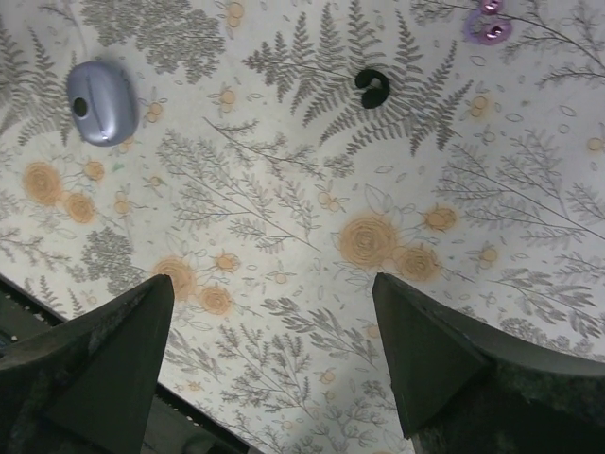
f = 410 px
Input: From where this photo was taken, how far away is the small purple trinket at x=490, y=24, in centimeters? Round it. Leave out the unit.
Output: 27
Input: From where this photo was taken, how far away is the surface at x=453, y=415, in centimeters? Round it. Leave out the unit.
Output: 9
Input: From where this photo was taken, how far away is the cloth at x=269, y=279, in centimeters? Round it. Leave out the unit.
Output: 34
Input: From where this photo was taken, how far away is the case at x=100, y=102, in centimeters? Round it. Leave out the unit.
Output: 30
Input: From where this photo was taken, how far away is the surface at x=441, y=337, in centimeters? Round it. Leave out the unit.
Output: 9
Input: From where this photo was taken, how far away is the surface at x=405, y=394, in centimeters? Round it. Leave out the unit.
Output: 12
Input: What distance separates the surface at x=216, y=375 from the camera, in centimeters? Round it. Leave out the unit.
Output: 38
